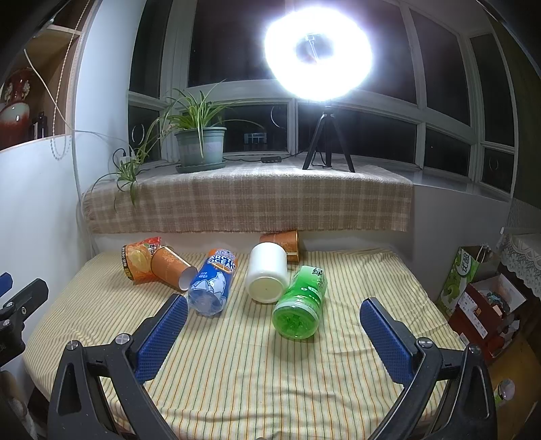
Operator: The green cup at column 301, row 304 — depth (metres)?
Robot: That's 0.255 metres.
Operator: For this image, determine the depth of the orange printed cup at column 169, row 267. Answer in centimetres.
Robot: Maybe 35.5 centimetres.
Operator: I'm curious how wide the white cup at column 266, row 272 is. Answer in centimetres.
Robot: About 7.0 centimetres, judging by the image.
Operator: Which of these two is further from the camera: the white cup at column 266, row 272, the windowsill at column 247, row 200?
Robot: The windowsill is farther.
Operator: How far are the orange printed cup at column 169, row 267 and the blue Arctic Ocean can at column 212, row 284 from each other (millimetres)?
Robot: It's about 117 millimetres.
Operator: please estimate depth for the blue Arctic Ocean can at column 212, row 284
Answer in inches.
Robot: I'd say 11.8 inches.
